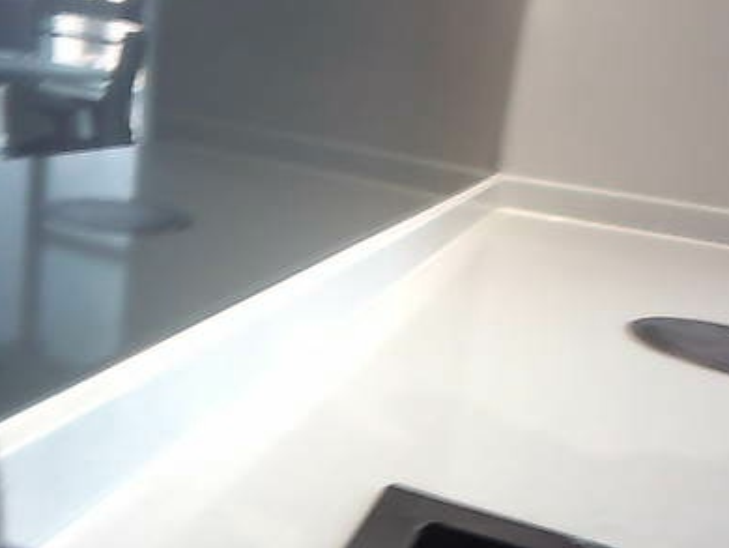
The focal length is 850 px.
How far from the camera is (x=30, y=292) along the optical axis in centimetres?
33.6

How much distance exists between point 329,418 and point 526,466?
4.25 inches

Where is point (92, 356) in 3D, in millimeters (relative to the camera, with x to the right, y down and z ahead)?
(-124, 37, 378)

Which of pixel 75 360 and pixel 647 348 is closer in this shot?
pixel 75 360

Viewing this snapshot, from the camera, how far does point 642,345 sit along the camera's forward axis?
0.692 metres

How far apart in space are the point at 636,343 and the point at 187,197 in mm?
409

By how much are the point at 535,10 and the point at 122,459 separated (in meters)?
1.034

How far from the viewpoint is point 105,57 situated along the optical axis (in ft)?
1.184

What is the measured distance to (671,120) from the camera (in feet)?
4.038

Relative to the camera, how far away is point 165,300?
439 mm

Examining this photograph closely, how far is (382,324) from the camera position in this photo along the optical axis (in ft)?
2.137

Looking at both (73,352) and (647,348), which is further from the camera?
(647,348)

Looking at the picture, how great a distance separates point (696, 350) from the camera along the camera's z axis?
693 millimetres

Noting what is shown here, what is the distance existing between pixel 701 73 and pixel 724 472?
0.867m

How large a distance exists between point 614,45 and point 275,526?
1.040 meters

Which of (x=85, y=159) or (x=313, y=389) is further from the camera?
(x=313, y=389)

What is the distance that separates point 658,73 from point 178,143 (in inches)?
37.62

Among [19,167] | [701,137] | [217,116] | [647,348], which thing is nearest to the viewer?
[19,167]

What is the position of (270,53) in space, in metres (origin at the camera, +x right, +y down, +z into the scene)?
(-0.058, -0.135, 0.525)

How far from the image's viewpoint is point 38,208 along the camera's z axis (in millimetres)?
334

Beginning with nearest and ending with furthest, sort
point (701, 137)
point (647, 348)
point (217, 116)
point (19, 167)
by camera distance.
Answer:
point (19, 167)
point (217, 116)
point (647, 348)
point (701, 137)

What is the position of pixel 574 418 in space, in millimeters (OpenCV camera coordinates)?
(127, 87, 519)

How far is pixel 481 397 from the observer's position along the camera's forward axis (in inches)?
20.99
